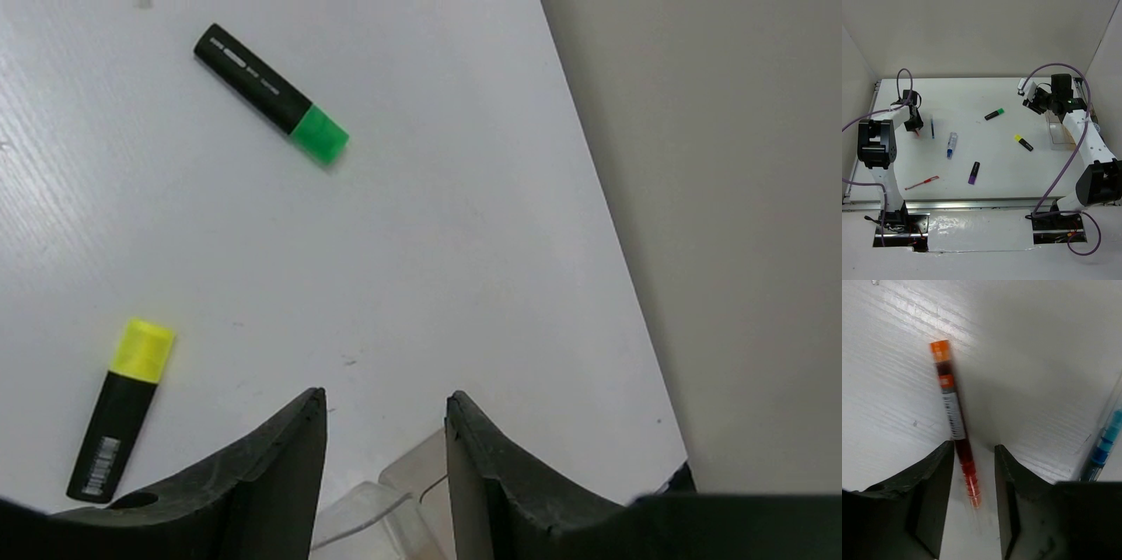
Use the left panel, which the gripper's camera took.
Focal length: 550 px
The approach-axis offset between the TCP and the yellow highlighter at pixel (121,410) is 8.1 centimeters.
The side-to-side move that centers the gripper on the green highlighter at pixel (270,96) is 8.0 centimeters to the left.
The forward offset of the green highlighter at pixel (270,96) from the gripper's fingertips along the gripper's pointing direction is 25.1 centimeters.
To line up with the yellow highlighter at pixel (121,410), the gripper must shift left.
